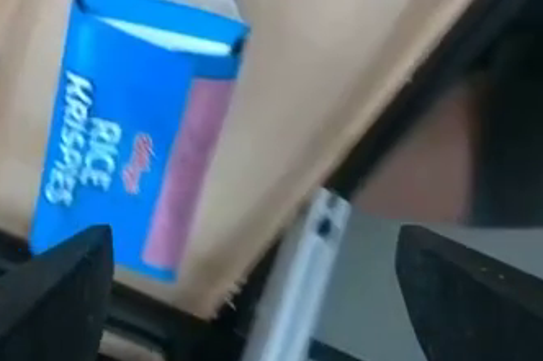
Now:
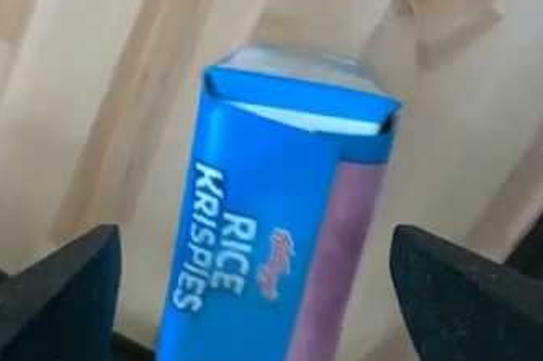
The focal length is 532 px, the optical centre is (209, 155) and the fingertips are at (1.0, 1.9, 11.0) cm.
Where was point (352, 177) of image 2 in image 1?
[206, 91]
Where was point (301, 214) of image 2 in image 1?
[160, 122]
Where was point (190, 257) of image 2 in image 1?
[61, 157]
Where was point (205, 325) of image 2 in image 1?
[75, 217]
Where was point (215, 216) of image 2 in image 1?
[84, 121]
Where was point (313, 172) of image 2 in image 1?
[171, 86]
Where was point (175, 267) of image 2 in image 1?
[47, 165]
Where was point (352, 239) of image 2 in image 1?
[204, 143]
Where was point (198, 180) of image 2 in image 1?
[69, 87]
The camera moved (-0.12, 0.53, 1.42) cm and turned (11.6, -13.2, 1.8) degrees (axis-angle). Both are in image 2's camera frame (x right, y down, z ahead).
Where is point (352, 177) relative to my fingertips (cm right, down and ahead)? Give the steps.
In image 1: (206, 91)
Lens distortion: small
Without the rotation = (206, 91) rotated by (-11.6, 13.2, -1.8) degrees = (330, 197)
Disparity in x = 330 - 352 = -22 px
Pixels from centre = 330 - 209 = 121 px
Depth = (focal length * move right - pixels from centre * move ahead) / disparity = (532 * (-0.12) - 121 * 1.42) / (-22) = (-63.84 - 171.82) / (-22) = -235.66 / (-22) = 10.7 cm
Right of the camera = (x - centre x) * depth / focal length = (352 - 209) * 10.7 / 532 = 2.9 cm
Down from the camera = (y - centre y) * depth / focal length = (177 - 155) * 10.7 / 532 = 0.4 cm
Offset = (right, down, depth) - fingertips = (2.9, 0.4, 10.7) - (1.0, 1.9, 11.0) = (1.9, -1.5, -0.3) cm
If I closed now, would that point be between the fingertips? maybe
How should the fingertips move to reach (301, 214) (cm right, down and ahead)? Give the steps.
In image 1: (160, 122)
Lens distortion: small, but there's too little parallax to triangulate reliably
Depth by eye ≈ 11.1 cm
Right of the camera = (x - centre x) * depth / focal length = (301 - 209) * 11.1 / 532 = 1.9 cm
Down from the camera = (y - centre y) * depth / focal length = (214 - 155) * 11.1 / 532 = 1.2 cm
Offset = (right, down, depth) - fingertips = (1.9, 1.2, 11.1) - (1.0, 1.9, 11.0) = (0.9, -0.7, 0.1) cm
If I closed now, would that point be between the fingertips? yes
